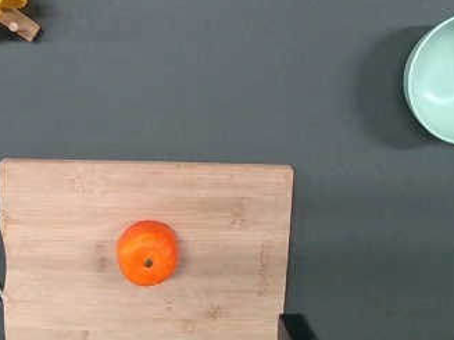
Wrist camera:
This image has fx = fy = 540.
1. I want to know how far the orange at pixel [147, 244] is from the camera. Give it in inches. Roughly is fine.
22 in from the camera.
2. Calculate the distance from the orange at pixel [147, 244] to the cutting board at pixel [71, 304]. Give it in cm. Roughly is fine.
~14 cm
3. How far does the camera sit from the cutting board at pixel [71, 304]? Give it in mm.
The cutting board at pixel [71, 304] sits about 633 mm away.
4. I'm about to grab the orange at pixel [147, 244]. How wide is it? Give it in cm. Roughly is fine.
It's about 6 cm across.
